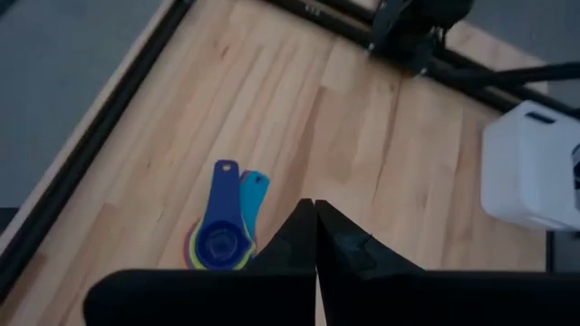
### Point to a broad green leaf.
Not in view.

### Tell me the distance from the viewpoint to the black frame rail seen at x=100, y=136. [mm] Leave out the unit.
378

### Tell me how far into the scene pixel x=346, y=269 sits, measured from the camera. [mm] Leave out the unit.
68

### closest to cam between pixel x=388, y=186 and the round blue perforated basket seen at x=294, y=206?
Round blue perforated basket not found.

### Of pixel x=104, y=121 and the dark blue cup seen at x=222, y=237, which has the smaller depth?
dark blue cup seen at x=222, y=237

